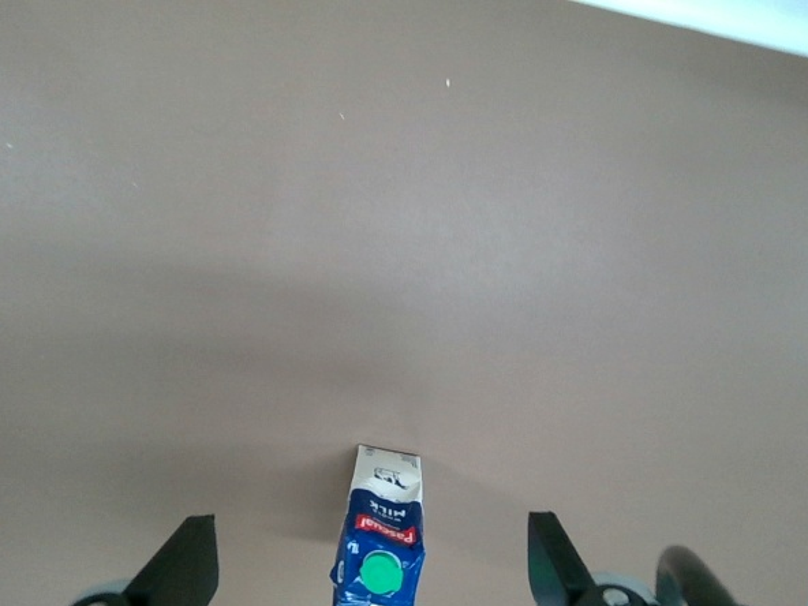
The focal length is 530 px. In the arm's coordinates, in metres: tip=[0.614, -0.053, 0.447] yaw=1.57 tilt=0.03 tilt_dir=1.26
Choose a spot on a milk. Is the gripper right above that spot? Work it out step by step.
Milk: at (381, 508)
Where the gripper would land: (384, 333)
Offset right in the picture ≈ -0.004 m
Offset up in the picture ≈ -0.148 m
Picture right, in the arm's axes = (cos(yaw), sin(yaw)) = (cos(1.57), sin(1.57)) = (0.001, 1.000)
Picture up, in the arm's axes = (-sin(yaw), cos(yaw)) = (-1.000, 0.001)
Move = offset right * picture right + offset up * picture up = -0.004 * (0.001, 1.000) + (-0.148) * (-1.000, 0.001) = (0.148, -0.004) m
Target = tip + move = (0.614, -0.053) + (0.148, -0.004) = (0.762, -0.057) m
Length of the move = sqrt(0.148^2 + (-0.004)^2) = 0.148 m
Lined up (within 0.02 m)? 0.148 >= 0.02, so no
